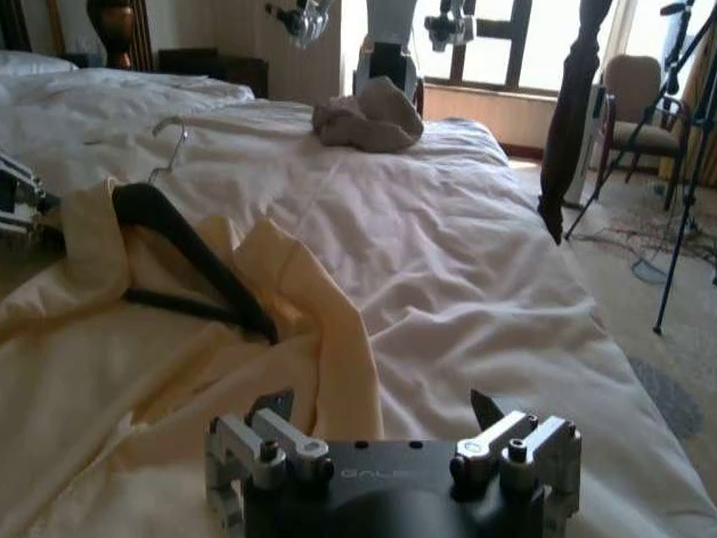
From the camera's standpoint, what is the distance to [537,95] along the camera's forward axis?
394.1cm

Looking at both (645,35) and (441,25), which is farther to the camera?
(645,35)

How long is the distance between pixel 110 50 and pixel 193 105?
117.6 cm

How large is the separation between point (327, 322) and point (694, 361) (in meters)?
1.75

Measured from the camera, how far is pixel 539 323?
39.0cm

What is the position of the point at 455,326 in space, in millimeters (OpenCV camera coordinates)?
(97, 44, 371)

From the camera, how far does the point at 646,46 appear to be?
3.57 metres

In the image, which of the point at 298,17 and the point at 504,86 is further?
the point at 504,86

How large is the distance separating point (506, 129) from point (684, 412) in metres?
3.20

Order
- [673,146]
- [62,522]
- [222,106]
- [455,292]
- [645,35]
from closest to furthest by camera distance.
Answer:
[62,522]
[455,292]
[222,106]
[673,146]
[645,35]

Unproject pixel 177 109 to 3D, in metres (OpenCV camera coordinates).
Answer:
(-0.585, -0.385, 1.197)

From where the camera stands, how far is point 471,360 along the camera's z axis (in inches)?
13.26

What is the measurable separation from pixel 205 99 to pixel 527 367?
4.394ft

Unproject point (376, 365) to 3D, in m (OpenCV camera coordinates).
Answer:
(0.016, 0.064, 0.325)

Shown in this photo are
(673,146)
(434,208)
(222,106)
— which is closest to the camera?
(434,208)

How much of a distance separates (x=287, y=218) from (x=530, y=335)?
39.1 centimetres

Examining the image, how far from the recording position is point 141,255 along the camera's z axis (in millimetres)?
442

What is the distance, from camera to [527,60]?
4.11 m

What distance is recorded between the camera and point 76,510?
21.1 centimetres

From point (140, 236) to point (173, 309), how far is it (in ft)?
0.33

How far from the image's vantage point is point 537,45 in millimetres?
4062

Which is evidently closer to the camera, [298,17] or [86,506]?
[86,506]

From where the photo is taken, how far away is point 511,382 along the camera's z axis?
32.0cm
